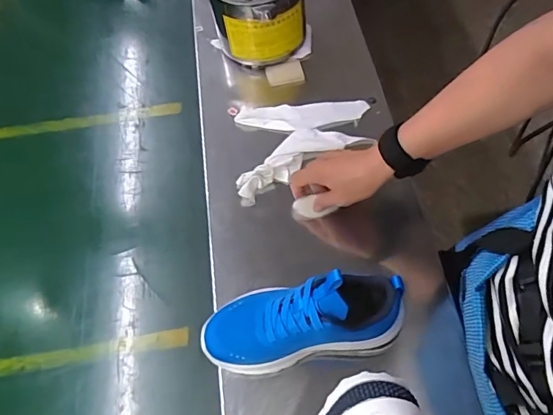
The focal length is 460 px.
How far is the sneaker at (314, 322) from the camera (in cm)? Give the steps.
Edge pixels: (201, 341), (402, 302)
True size across the line of sight ~ 20.1 cm
Size in pixels = sqrt((402 - 201)**2 + (341 - 302)**2) = 205 px
Distance from the camera = focal length * true size / size in pixels = 460 * 20.1 / 205 = 45.1 cm
